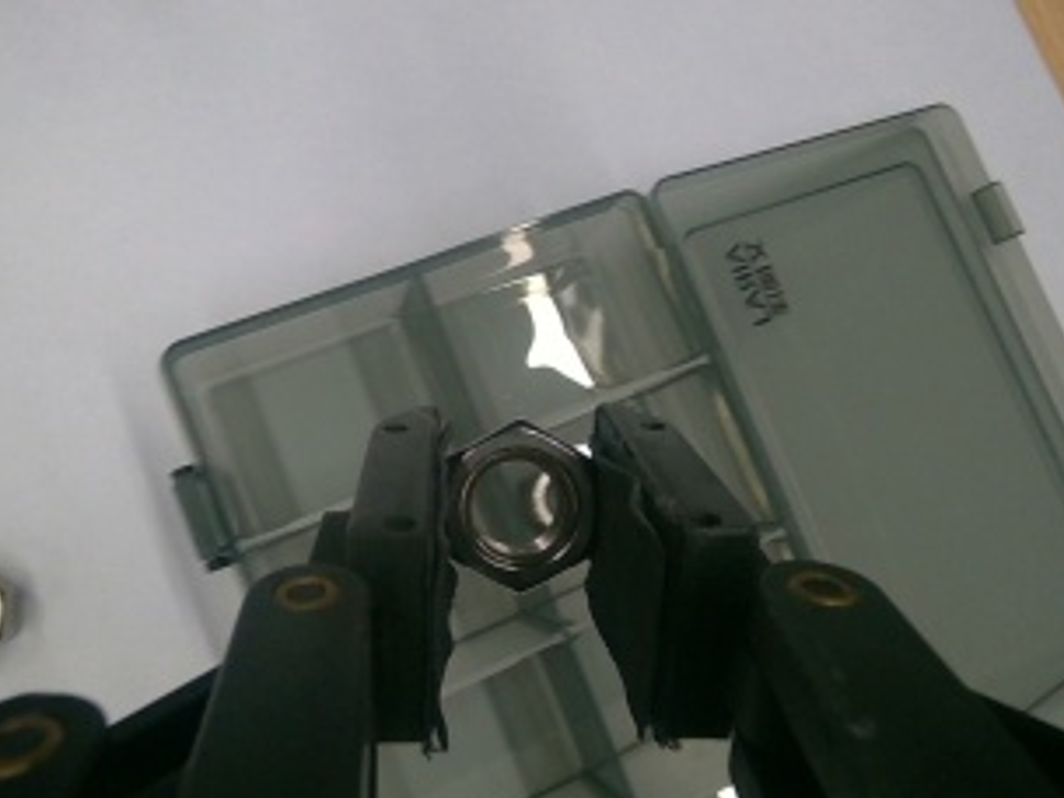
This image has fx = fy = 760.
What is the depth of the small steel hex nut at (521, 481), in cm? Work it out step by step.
Actual size ≈ 2.5 cm
Edge pixels: (521, 421), (521, 589)
Size in pixels = 589 − 421 = 168 px
Depth = focal length × actual size / size in pixels = 760 × 2.5 / 168 = 11.3 cm
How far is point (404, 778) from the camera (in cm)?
20.8
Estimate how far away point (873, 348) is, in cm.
24.6
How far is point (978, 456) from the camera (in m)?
0.25
